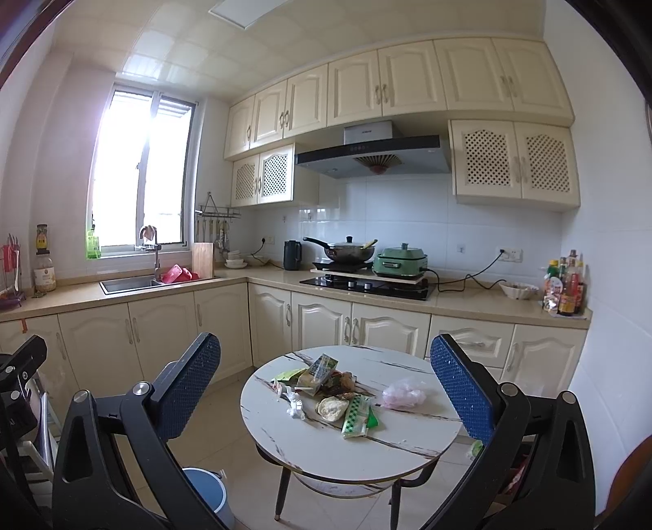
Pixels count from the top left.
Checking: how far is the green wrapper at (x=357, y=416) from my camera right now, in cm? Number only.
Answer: 45.8
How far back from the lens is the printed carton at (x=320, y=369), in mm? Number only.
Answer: 580
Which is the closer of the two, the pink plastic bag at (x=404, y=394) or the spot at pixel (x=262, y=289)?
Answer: pink plastic bag at (x=404, y=394)
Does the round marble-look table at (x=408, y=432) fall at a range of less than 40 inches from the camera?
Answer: Yes.
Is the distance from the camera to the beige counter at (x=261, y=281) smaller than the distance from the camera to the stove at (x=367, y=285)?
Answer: No.
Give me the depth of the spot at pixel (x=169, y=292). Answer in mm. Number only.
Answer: 1207
